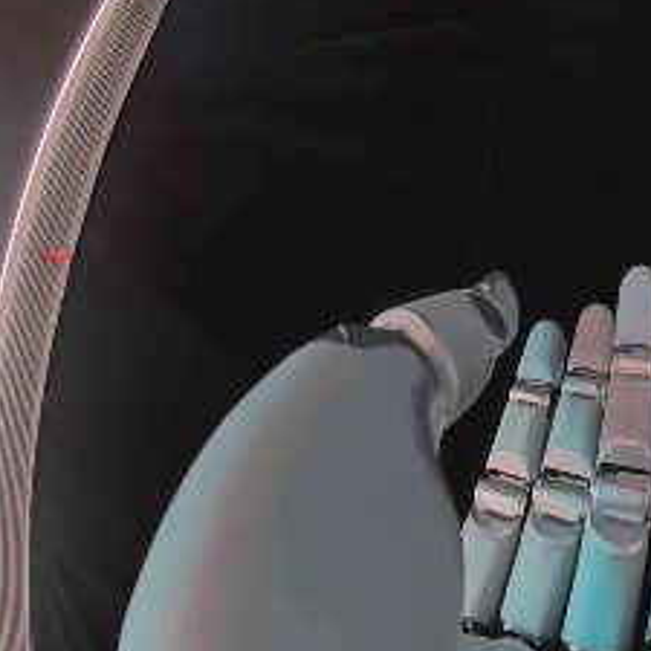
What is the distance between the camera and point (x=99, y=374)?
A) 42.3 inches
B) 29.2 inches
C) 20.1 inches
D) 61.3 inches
A
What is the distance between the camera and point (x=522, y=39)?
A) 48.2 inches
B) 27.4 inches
B
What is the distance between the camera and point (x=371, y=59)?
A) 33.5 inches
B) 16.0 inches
A
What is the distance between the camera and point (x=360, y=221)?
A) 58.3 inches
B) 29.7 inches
B
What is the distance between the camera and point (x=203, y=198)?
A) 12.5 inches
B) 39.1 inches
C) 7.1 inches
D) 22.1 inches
B
